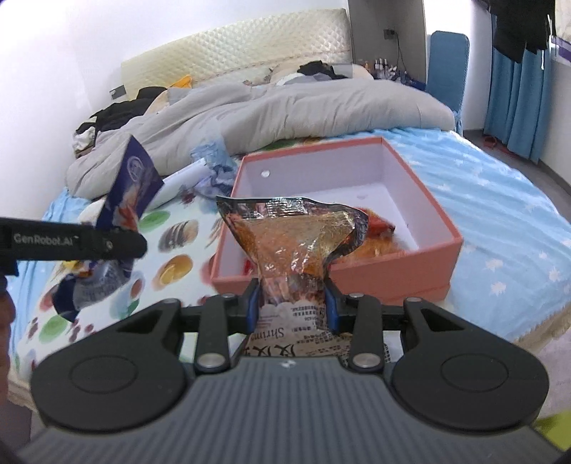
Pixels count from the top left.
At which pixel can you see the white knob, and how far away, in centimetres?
Not in the image
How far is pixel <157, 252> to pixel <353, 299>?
About 54.2 cm
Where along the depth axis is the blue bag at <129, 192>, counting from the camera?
About 15.1 cm
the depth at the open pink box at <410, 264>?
About 27.7 cm
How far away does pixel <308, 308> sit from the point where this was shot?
About 11.0 cm
